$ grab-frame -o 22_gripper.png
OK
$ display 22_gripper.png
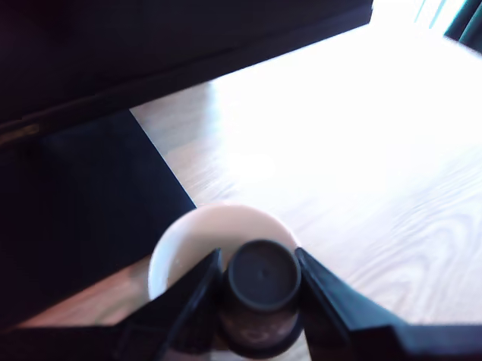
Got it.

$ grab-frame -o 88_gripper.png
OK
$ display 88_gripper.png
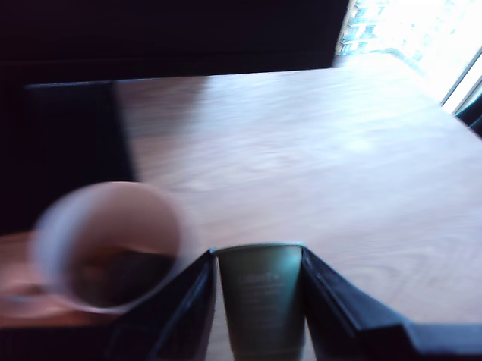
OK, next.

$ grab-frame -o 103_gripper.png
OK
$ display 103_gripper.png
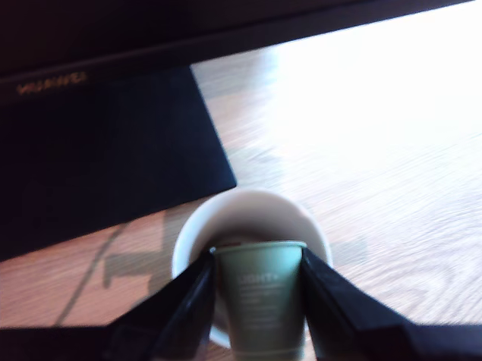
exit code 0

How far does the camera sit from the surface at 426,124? 0.318 meters
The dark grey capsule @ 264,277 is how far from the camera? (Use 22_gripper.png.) 0.103 meters
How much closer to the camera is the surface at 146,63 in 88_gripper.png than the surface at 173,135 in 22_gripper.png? 0.110 meters
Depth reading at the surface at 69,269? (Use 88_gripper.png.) 0.205 meters
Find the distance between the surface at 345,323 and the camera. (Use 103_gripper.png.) 0.082 meters
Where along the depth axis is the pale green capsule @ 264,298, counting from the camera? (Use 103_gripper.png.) 0.104 meters
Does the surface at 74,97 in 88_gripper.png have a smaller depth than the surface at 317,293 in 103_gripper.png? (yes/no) no
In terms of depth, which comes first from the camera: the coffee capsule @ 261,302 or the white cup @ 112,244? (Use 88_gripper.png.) the coffee capsule
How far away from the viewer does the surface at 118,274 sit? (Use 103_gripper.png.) 0.241 meters
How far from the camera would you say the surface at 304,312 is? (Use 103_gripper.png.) 0.117 meters
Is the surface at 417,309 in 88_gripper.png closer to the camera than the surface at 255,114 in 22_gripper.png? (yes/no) yes
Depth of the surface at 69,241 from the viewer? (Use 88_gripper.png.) 0.204 meters
